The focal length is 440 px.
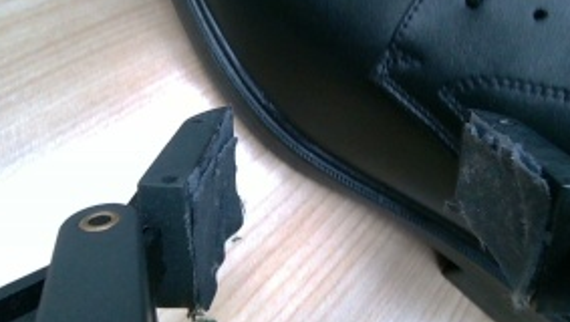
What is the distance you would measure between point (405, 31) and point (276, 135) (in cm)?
6.0

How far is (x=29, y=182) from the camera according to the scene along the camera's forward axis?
145mm

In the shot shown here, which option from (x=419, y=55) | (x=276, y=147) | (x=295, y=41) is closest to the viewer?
(x=419, y=55)

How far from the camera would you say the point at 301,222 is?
0.543 feet

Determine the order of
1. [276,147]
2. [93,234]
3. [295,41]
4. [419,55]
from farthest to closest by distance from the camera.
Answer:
[276,147] > [295,41] > [419,55] > [93,234]

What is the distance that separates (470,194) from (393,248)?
0.261ft

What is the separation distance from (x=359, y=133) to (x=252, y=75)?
1.81 inches

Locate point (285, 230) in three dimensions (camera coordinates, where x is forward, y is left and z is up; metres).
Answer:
(0.163, 0.000, -0.025)

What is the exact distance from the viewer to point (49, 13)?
16.4 cm

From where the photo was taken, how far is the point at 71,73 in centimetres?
15.9

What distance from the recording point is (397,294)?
16.7cm

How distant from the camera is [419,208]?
5.95 inches

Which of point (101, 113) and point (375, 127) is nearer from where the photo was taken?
point (375, 127)

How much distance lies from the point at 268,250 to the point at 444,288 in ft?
0.238

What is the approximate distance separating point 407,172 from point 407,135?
0.015 m

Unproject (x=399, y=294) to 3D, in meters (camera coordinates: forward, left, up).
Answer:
(0.167, -0.044, -0.051)

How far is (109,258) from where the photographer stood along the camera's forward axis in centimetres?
6.4

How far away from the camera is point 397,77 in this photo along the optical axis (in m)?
0.125

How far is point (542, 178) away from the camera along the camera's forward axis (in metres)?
0.073

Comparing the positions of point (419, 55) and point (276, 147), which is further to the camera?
point (276, 147)

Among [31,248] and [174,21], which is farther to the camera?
[174,21]

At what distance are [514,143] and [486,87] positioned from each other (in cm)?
3.7

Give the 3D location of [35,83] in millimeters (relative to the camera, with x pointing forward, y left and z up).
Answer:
(155, 87, 27)
